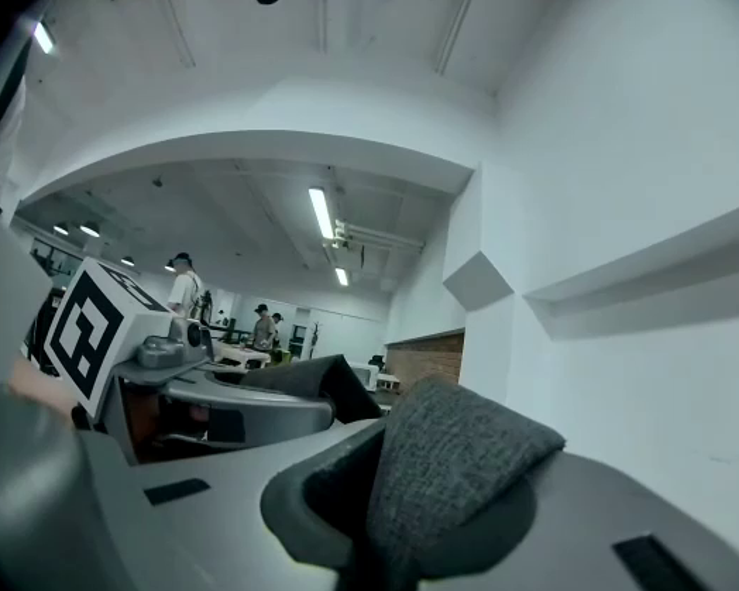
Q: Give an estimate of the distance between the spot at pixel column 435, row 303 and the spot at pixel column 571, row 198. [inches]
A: approximately 63 inches
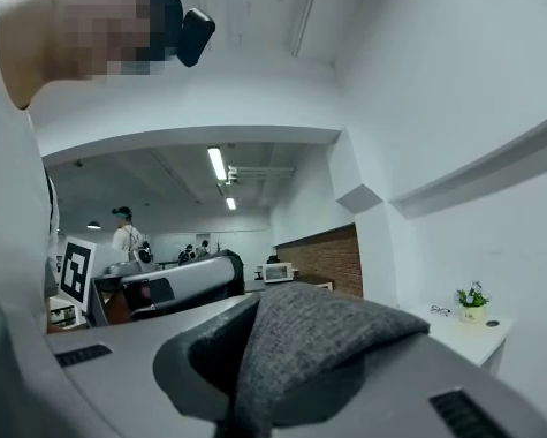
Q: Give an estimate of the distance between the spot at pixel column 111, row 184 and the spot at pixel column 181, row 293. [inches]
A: approximately 258 inches
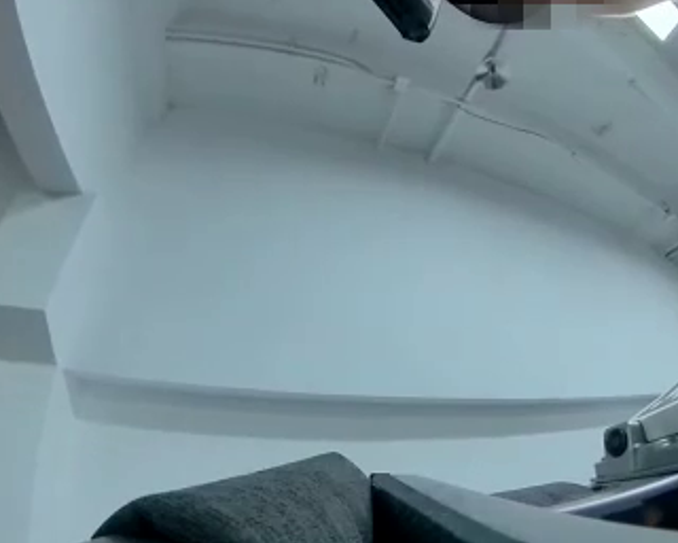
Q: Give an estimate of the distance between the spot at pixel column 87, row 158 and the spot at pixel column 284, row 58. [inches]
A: approximately 47 inches
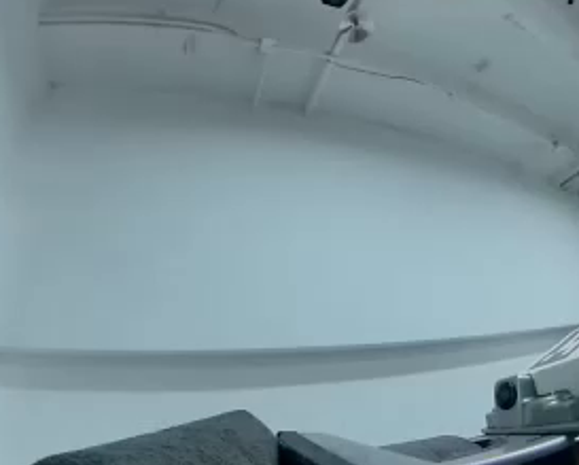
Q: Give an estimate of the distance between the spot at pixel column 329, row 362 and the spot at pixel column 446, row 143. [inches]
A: approximately 85 inches
